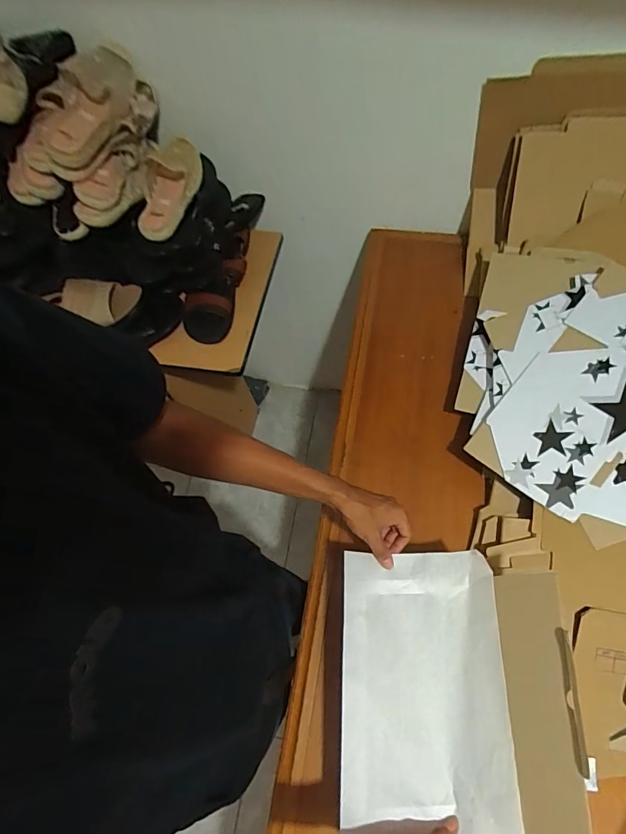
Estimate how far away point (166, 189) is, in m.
0.776
